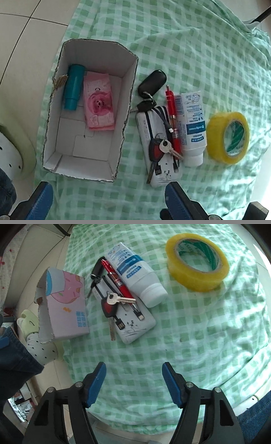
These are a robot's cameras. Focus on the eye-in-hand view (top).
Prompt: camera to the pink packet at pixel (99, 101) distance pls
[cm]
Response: 27.5 cm

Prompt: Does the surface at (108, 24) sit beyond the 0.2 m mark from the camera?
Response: yep

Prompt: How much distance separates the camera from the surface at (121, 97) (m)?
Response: 0.266 m

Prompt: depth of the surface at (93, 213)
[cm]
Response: 28.1 cm

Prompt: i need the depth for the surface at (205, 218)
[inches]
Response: 2.8 in

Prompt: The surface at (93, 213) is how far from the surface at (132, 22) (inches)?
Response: 14.9 in

